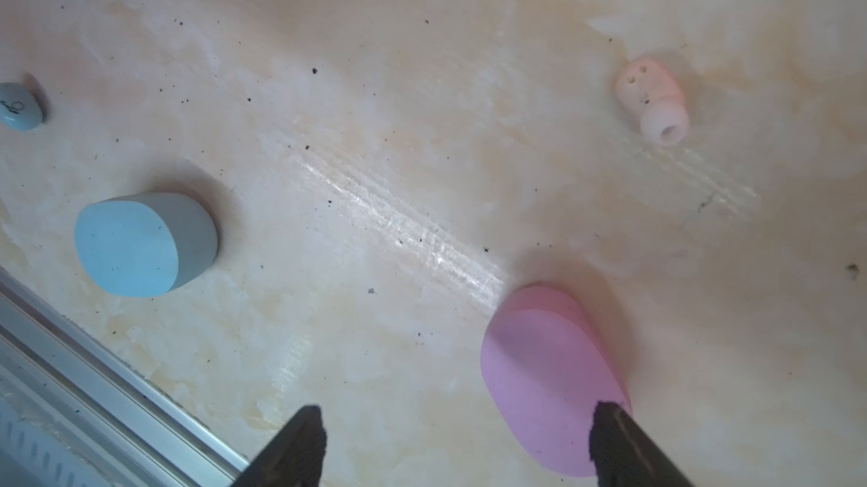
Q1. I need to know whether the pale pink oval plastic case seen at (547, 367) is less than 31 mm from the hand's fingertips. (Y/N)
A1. N

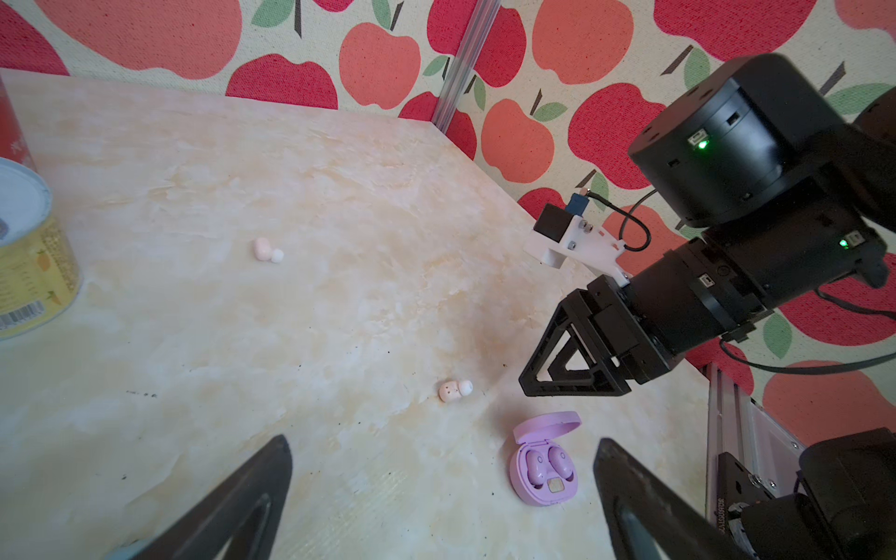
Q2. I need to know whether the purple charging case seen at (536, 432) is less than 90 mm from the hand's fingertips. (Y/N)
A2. N

